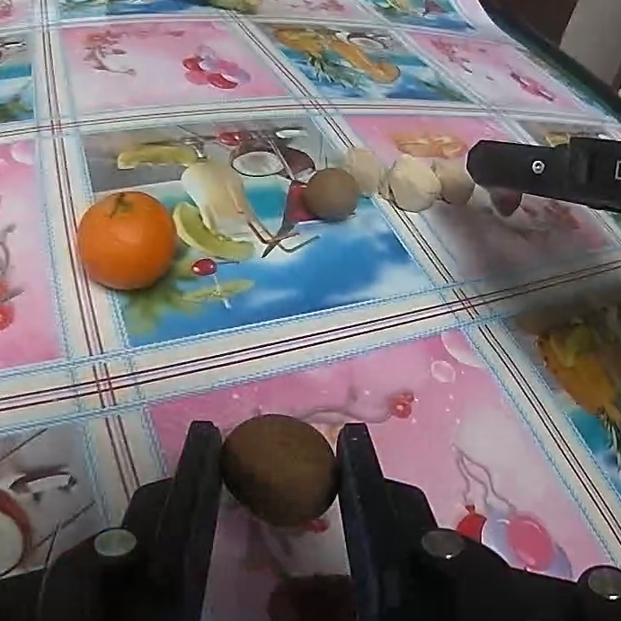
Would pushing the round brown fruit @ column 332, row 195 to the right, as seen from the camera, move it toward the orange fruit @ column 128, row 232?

No.

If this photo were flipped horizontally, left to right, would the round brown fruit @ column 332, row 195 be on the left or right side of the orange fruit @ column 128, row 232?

Left.

